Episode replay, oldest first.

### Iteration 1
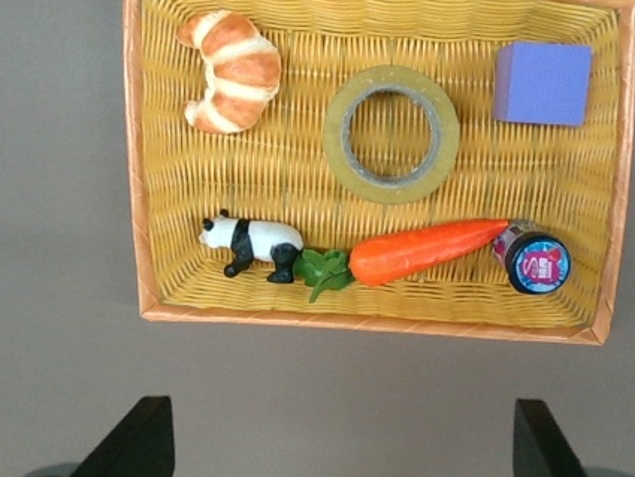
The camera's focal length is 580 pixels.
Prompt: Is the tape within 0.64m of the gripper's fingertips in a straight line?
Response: Yes.

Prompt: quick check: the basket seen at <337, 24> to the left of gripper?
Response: Yes.


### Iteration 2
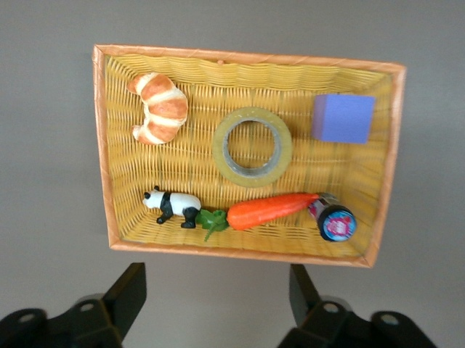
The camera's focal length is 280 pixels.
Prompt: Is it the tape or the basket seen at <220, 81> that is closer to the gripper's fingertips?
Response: The tape.

